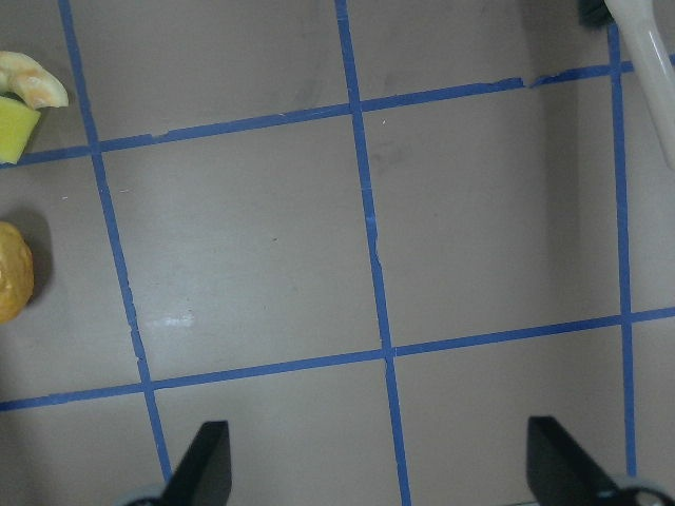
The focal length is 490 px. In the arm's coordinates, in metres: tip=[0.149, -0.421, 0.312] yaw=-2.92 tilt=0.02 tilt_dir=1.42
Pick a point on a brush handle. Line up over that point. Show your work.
Brush handle: at (655, 67)
Spot straight below the gripper: (356, 275)
Error right in the image ≈ 0.232 m
Error up in the image ≈ 0.171 m
Image right, in the arm's axes = (cos(yaw), sin(yaw)) = (cos(-2.92), sin(-2.92)) = (-0.976, -0.220)
Image up, in the arm's axes = (-sin(yaw), cos(yaw)) = (0.220, -0.976)
Move = error right × image right + error up × image up = 0.232 × (-0.976, -0.220) + 0.171 × (0.220, -0.976) = (-0.189, -0.218) m
New position = tip + move = (0.149, -0.421) + (-0.189, -0.218) = (-0.040, -0.639) m
Length of the move = √((-0.189)² + (-0.218)²) = 0.289 m
Already lined up (within 0.02 m)? 0.289 ≥ 0.02, so no
